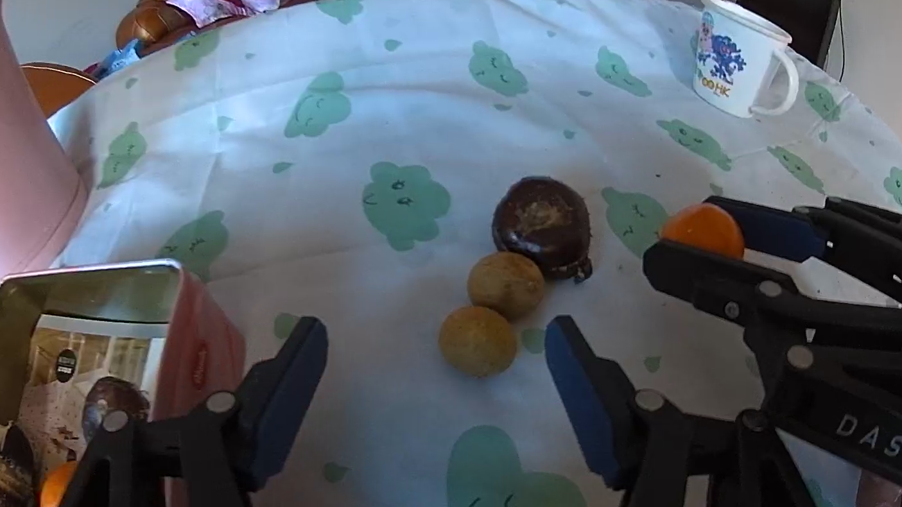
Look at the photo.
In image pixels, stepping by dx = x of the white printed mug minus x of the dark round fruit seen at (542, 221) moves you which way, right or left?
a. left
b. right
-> b
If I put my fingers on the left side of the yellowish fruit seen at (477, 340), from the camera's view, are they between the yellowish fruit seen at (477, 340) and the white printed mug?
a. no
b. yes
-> a
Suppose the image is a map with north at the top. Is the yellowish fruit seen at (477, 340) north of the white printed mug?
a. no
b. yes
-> a
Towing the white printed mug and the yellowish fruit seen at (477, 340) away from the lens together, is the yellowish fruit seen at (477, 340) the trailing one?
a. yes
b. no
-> a
